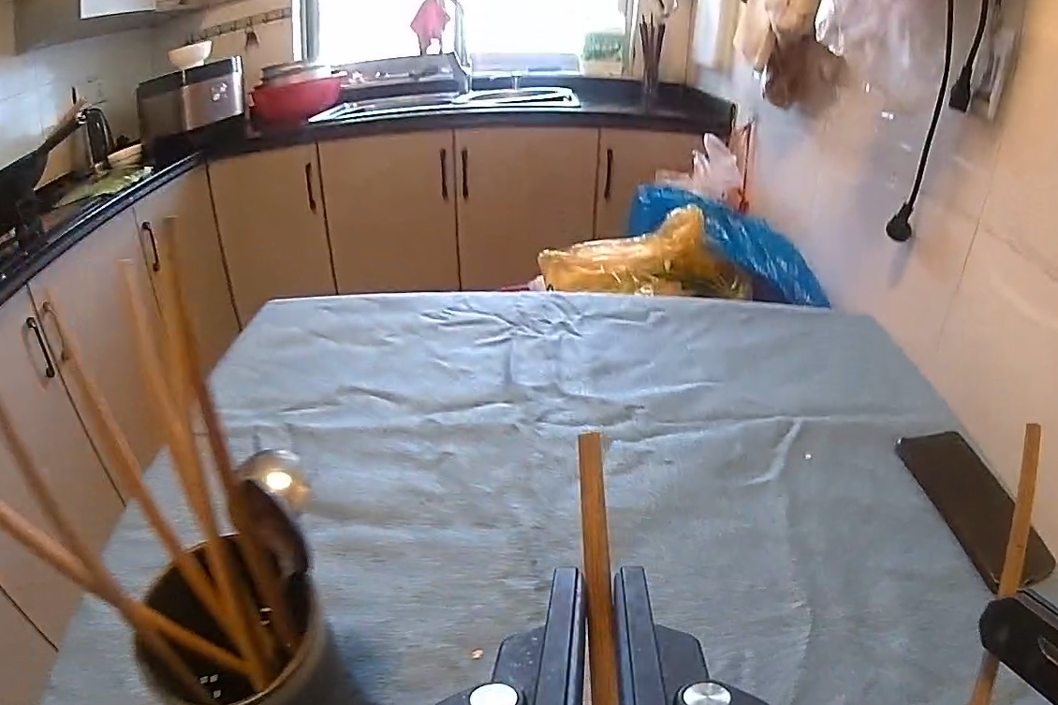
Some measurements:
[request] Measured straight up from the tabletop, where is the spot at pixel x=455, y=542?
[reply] 0.0cm.
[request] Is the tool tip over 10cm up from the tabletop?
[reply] Yes.
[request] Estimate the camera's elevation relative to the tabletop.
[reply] 27.1cm.
